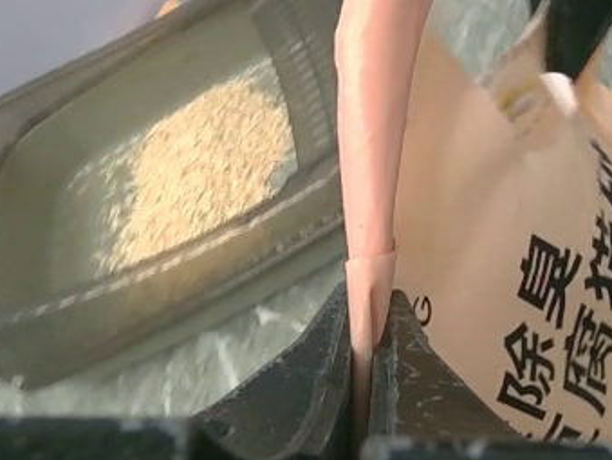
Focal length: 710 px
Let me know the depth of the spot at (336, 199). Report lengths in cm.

43.4

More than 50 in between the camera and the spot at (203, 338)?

no

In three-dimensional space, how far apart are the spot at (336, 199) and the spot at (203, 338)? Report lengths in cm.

17.0

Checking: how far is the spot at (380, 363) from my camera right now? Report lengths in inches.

4.0

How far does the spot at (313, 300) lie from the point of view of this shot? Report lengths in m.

0.503

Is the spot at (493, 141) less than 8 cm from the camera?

no

